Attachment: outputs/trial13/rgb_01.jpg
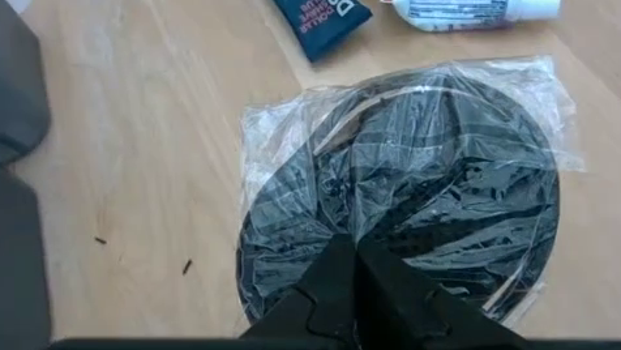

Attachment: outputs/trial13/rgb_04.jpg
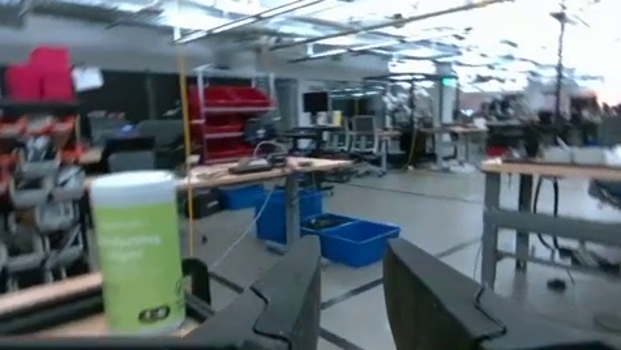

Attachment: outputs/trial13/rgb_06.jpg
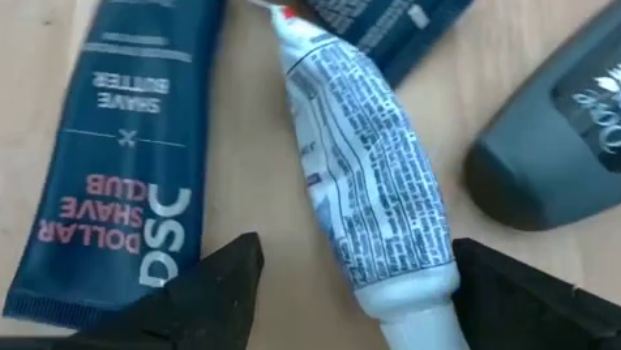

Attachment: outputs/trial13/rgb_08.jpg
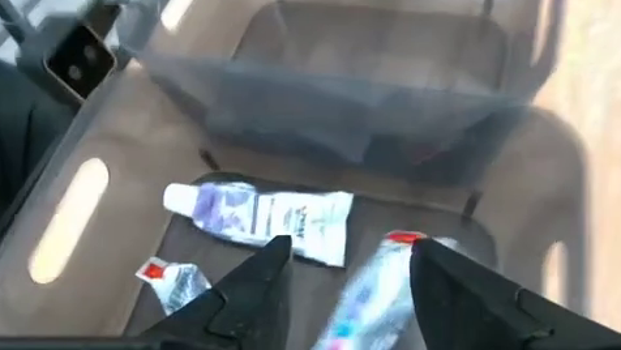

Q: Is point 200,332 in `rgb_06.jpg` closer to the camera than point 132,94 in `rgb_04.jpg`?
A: yep
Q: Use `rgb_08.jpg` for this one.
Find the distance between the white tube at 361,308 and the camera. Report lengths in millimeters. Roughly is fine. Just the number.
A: 179
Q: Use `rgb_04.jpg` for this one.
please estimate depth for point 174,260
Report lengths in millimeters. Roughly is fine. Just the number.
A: 571
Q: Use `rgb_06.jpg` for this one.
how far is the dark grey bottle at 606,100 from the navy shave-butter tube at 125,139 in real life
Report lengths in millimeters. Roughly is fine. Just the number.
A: 106
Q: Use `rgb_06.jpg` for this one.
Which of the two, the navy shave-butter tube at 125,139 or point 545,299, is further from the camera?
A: navy shave-butter tube at 125,139
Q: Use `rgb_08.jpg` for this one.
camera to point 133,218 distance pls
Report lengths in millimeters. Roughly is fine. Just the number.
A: 222
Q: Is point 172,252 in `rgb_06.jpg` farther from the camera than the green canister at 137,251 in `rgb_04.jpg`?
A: nope
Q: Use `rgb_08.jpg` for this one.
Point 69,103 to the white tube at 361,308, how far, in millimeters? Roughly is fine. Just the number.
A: 245
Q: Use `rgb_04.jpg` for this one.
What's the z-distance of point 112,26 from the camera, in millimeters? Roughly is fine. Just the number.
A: 4339
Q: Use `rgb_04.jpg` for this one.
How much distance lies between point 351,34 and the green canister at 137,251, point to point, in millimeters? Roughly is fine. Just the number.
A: 5157
